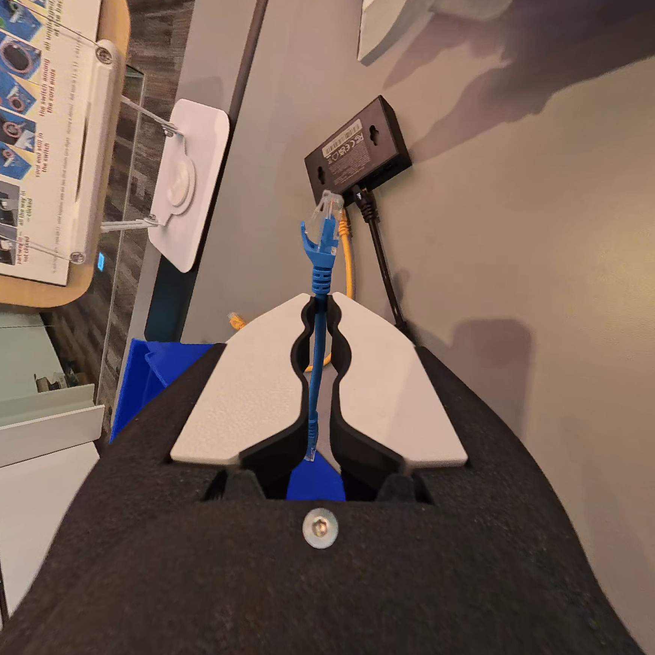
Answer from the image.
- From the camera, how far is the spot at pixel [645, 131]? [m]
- Approximately 0.161 m.
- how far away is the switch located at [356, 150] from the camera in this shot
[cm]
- Approximately 24.0 cm.
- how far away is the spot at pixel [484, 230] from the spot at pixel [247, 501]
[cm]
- Approximately 22.1 cm.
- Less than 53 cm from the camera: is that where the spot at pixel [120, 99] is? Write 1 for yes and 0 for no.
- 1
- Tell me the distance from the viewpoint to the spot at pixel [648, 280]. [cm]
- Approximately 16.4 cm.
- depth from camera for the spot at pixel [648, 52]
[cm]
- Approximately 15.8 cm.
